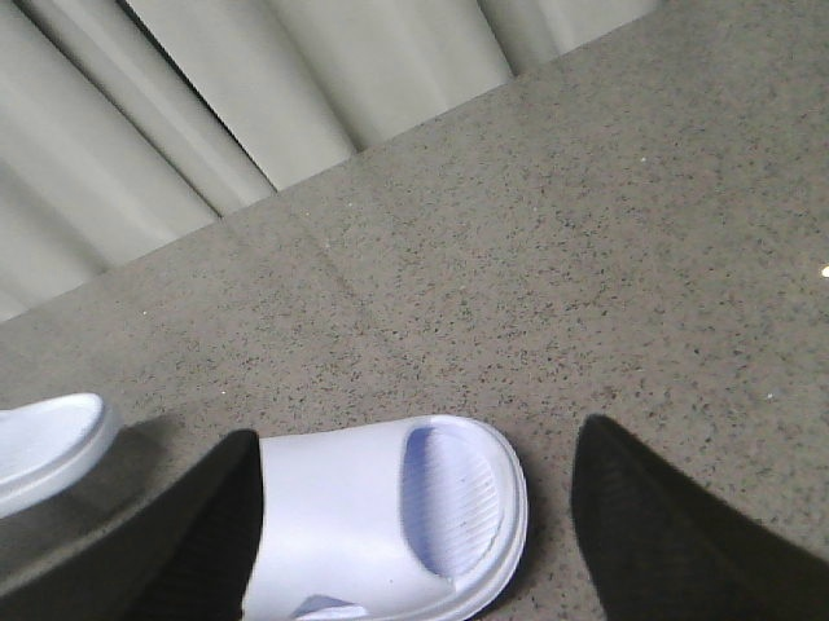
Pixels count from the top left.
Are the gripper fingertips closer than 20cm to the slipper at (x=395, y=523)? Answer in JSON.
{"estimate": true}
